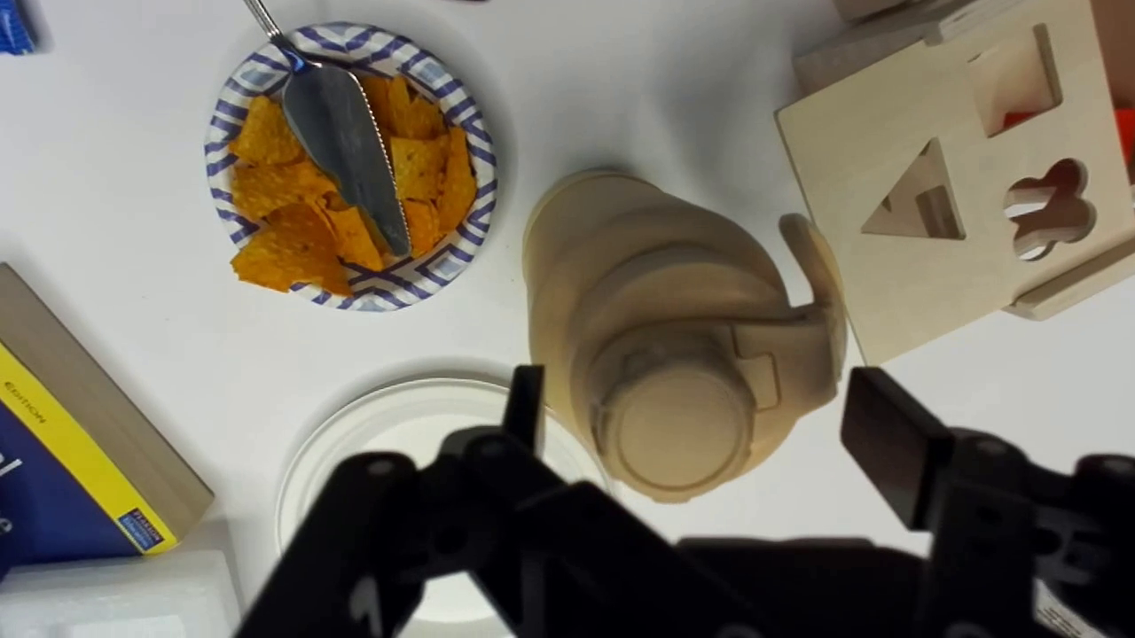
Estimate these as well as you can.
the small round tan lid near [671, 419] real width: 3.9 centimetres
